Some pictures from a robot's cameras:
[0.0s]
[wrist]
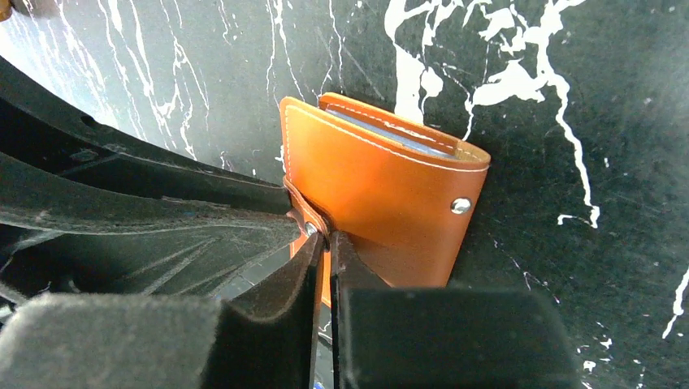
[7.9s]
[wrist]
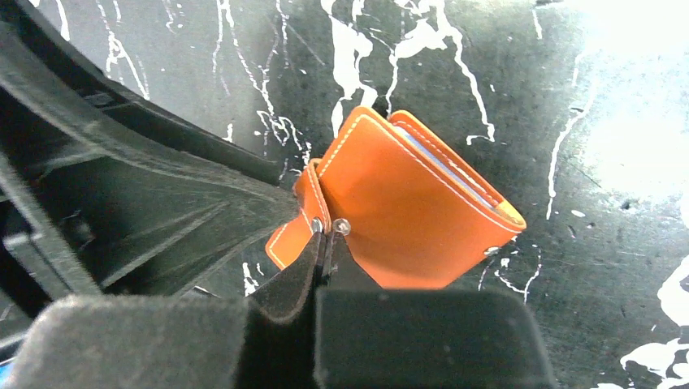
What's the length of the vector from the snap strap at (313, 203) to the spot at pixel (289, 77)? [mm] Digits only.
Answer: 60
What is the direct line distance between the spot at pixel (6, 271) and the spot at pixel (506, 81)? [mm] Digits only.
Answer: 165
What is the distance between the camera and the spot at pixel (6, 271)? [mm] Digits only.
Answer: 93
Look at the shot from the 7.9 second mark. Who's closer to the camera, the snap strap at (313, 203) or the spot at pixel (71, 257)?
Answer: spot at pixel (71, 257)
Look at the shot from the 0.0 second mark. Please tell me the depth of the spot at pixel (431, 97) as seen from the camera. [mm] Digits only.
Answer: 115
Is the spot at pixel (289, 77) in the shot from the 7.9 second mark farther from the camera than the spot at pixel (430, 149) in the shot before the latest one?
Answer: Yes
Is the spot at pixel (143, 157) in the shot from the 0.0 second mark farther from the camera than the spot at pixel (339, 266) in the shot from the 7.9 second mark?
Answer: Yes
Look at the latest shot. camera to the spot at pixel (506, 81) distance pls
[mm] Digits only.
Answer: 127
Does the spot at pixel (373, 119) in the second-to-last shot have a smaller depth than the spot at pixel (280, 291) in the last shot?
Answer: No
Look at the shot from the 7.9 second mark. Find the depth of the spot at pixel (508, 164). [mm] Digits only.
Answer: 138
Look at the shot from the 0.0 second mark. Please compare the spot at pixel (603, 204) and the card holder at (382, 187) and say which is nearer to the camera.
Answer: spot at pixel (603, 204)
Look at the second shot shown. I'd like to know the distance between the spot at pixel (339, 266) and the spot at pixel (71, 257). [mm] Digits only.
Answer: 73
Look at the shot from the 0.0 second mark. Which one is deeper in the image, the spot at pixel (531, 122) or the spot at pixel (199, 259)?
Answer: spot at pixel (199, 259)
